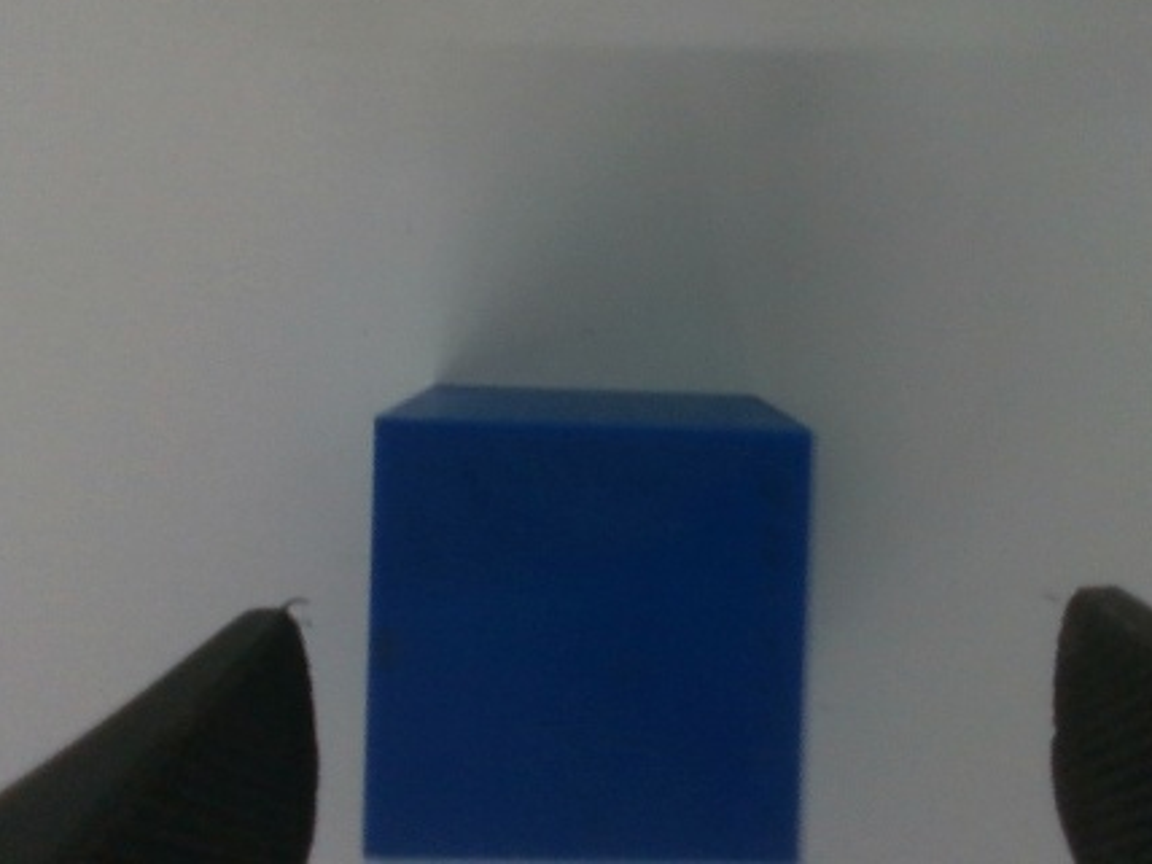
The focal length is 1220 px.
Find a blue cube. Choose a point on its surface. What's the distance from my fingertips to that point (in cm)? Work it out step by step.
Where the fingertips would meet: pixel (691, 678), depth ≈ 11.9 cm
Blue cube: pixel (590, 623), depth ≈ 14.7 cm
Ahead = object depth - fingertip depth = 14.7 - 11.9 = 2.8 cm
Right of the fingertips ≈ -1.1 cm
Down from the fingertips ≈ 0.0 cm
Total distance = √(ahead² + right² + down²) = √(2.8² + (-1.1)² + 0.0²) = 3.0 cm
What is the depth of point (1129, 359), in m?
0.191
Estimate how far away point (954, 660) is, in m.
0.193
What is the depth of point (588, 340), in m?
0.185
